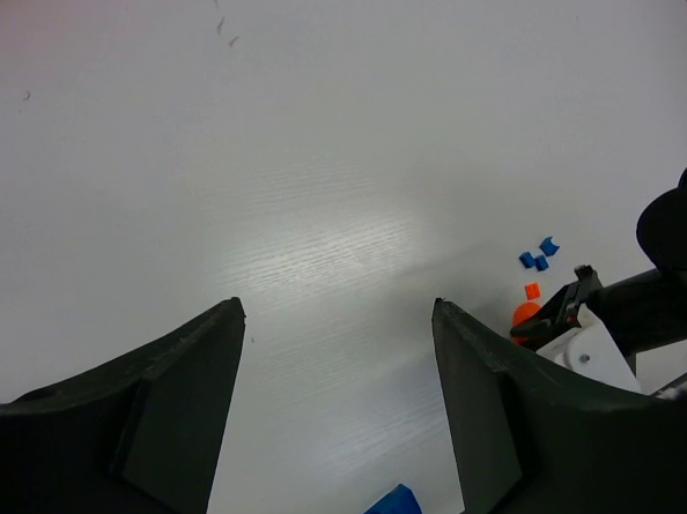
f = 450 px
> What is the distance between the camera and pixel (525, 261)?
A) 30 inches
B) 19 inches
B)
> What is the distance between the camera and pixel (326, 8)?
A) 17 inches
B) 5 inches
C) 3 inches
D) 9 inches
A)
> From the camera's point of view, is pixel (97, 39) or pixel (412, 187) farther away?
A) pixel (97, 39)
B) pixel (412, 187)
B)
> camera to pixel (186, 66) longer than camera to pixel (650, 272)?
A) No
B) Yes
B)
